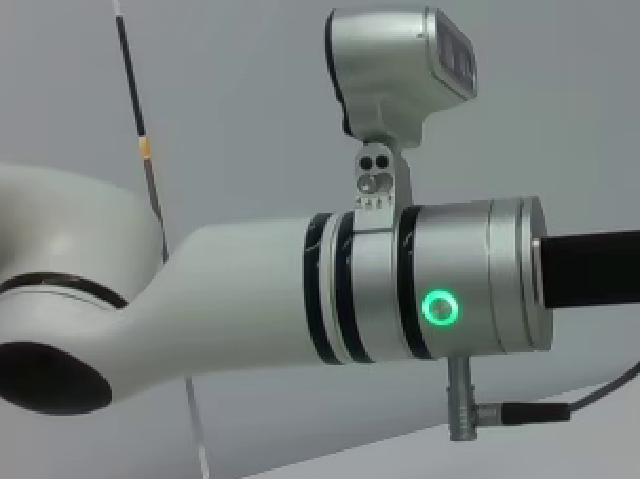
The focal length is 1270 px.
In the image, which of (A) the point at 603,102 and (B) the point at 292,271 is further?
(A) the point at 603,102

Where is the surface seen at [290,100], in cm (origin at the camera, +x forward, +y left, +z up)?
(84.7, 2.0, 9.2)

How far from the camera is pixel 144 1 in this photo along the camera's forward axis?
2.708 ft

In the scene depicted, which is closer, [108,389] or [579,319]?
[108,389]

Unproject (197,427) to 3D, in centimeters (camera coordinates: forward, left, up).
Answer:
(86.4, 8.0, -12.3)

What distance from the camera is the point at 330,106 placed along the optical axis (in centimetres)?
85.2

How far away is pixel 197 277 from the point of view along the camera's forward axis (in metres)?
0.494

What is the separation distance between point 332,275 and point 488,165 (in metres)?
0.419

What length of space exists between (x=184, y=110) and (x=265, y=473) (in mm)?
239

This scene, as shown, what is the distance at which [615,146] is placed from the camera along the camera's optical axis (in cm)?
88.1

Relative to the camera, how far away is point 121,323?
1.664 feet

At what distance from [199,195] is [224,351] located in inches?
14.29

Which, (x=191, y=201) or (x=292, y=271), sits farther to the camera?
(x=191, y=201)

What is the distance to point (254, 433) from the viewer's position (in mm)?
871

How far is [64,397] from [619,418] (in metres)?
0.407

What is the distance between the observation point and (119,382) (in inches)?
20.20

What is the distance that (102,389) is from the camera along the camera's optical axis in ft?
1.697

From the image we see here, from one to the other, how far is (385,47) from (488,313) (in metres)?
0.103

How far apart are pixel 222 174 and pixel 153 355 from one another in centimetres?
35.5

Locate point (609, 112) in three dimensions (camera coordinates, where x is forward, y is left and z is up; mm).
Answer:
(877, -202, 88)

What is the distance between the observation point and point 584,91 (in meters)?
0.873
